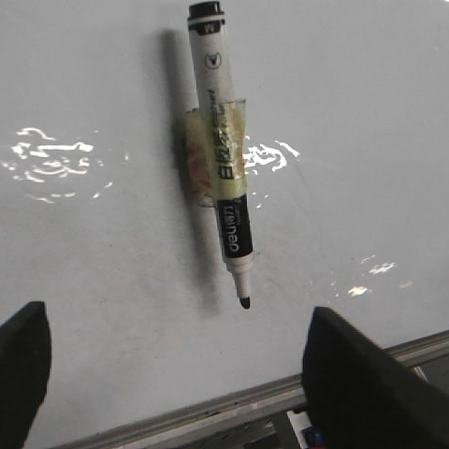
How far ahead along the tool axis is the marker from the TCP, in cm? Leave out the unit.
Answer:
9.4
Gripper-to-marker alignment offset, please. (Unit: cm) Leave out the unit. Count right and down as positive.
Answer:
(1.8, -4.2)
